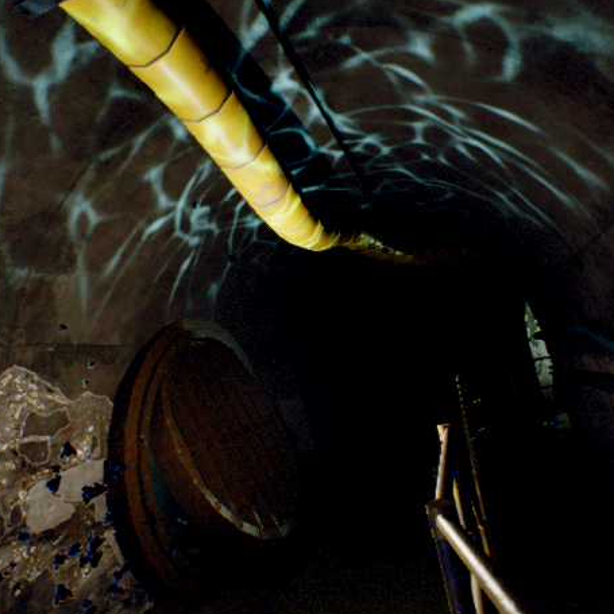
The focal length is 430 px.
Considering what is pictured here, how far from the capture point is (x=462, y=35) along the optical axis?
2387 mm

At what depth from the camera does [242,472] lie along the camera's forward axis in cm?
514

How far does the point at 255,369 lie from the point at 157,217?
12.2 ft

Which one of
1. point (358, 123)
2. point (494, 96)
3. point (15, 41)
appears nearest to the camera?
point (15, 41)

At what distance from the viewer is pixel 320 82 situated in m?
3.32

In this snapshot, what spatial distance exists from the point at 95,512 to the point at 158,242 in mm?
2554

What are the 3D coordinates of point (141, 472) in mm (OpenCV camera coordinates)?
(-1554, 1532, 4166)

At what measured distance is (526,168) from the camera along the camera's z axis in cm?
334

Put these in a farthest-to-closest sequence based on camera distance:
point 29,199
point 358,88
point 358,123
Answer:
1. point 358,123
2. point 358,88
3. point 29,199

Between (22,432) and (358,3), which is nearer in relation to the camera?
(358,3)

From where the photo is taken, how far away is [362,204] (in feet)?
19.1

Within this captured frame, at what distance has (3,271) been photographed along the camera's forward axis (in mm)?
3190

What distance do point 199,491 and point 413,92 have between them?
156 inches

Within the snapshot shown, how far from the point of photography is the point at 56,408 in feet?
12.2

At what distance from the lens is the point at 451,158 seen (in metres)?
4.11

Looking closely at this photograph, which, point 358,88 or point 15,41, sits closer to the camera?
point 15,41

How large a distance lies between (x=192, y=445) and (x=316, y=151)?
10.7ft

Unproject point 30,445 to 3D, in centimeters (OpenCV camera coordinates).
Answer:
(-217, 107, 348)

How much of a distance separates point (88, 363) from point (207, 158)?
222 cm

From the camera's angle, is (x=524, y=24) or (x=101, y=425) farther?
(x=101, y=425)

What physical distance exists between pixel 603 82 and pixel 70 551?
279 centimetres

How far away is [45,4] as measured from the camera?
1.82 m

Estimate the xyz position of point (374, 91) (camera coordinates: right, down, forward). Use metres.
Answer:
(0.54, -1.74, 3.35)
